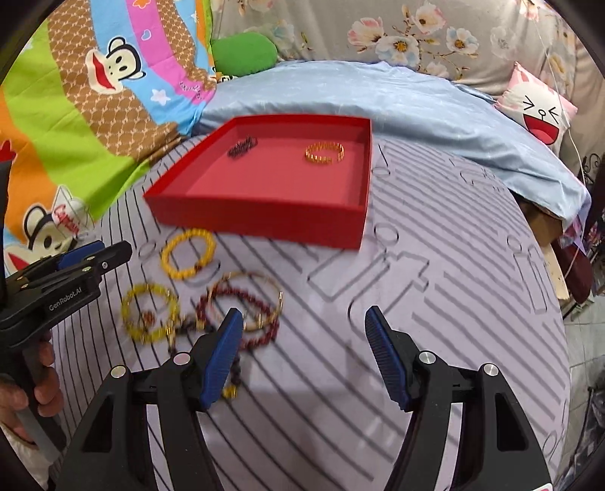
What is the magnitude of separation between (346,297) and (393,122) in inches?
15.99

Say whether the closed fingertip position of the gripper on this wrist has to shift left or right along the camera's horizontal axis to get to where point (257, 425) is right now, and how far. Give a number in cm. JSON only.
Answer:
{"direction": "left", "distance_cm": 3.2}

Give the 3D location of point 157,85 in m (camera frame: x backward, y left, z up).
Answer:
(-0.401, 0.384, 0.445)

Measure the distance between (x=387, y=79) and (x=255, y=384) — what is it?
0.986 meters

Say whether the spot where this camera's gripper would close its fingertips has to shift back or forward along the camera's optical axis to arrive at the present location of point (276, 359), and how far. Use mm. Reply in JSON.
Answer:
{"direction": "forward", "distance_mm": 25}

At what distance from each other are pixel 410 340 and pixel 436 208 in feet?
0.692

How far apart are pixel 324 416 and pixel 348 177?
0.259m

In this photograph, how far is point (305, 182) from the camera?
0.920 ft

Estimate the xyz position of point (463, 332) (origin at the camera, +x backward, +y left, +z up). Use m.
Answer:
(-0.149, -0.128, -0.063)

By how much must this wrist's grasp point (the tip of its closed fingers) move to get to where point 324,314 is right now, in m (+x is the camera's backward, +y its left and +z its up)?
(-0.045, -0.015, -0.009)

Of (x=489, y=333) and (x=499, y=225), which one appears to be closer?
(x=489, y=333)

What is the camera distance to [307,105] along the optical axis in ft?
1.405

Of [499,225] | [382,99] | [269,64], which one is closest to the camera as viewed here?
[499,225]

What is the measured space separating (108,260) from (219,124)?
0.488 metres

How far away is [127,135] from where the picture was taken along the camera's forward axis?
36.5 cm

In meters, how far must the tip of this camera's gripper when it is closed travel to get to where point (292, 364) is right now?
0.047

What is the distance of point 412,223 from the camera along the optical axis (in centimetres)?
22.7

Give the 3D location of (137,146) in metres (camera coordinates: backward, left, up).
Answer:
(-0.359, 0.347, 0.225)

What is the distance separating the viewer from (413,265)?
195 mm

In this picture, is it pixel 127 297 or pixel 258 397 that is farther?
pixel 127 297

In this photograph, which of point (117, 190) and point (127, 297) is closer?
point (127, 297)

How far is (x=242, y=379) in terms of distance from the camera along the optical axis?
14.5 cm

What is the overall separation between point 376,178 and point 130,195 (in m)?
0.389

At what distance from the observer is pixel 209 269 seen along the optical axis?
8.16 inches

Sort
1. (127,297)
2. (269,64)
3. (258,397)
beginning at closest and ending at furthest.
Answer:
(258,397), (127,297), (269,64)

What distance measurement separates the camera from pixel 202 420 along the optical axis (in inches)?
4.89

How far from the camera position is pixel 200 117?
1.581ft
